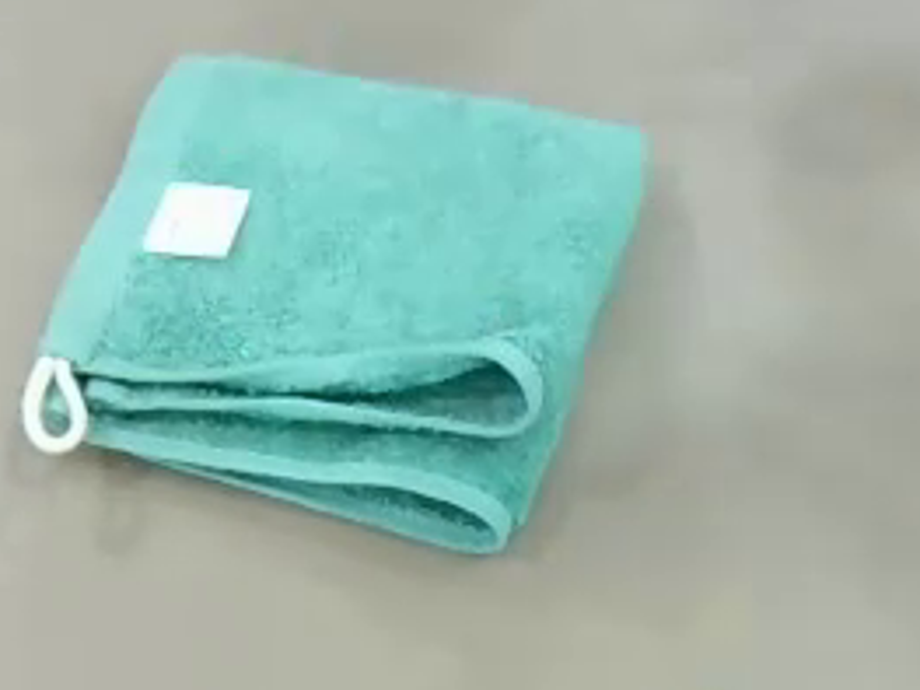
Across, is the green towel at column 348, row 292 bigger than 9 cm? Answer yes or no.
yes
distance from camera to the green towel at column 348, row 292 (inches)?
17.2 in
